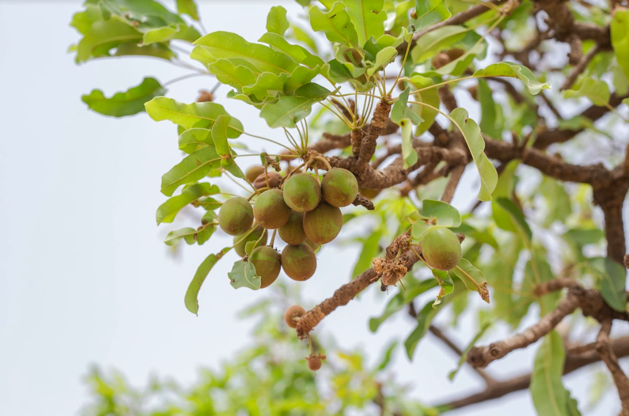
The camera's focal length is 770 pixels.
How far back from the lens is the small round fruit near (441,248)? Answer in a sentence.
The z-distance from the camera to the small round fruit near (441,248) is 69.8 cm.
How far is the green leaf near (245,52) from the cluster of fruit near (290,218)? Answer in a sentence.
The distance separating the green leaf near (245,52) and the cluster of fruit near (290,218) is roughly 17.5 cm.
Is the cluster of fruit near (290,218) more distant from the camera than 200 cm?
nope
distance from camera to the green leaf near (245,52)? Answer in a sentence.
Measured from the camera, the green leaf near (245,52) is 78.7 cm away.
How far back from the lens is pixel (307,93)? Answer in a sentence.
Relative to the camera, pixel (307,93) sits at a depth of 75.5 cm.
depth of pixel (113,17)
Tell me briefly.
The scene depth at pixel (113,17) is 104.4 cm.
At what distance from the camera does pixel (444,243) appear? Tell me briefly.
Pixel (444,243) is at a depth of 69.8 cm.
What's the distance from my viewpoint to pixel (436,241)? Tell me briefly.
The depth of pixel (436,241) is 70.1 cm.
